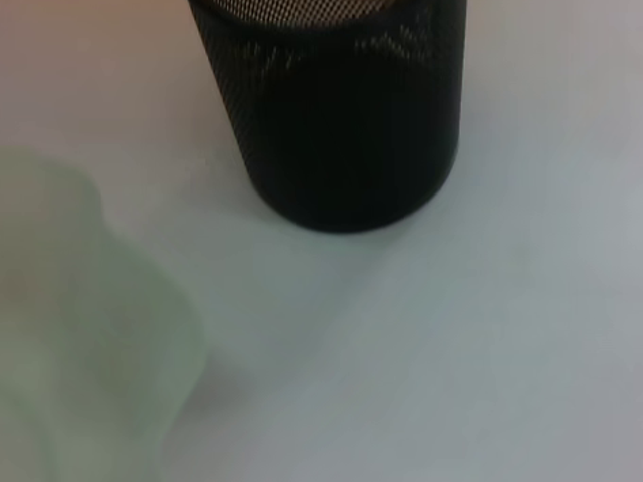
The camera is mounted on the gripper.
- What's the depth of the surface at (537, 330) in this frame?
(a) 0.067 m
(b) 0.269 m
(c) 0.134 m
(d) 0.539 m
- (b) 0.269 m
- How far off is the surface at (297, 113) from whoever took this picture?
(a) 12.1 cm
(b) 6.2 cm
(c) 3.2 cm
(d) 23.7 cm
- (d) 23.7 cm
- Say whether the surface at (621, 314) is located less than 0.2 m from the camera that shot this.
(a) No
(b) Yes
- (a) No
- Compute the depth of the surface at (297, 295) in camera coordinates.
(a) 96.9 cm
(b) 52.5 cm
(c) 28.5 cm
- (c) 28.5 cm
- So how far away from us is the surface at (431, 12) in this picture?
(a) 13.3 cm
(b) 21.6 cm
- (b) 21.6 cm
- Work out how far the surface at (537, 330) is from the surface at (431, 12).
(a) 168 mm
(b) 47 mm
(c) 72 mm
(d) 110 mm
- (d) 110 mm
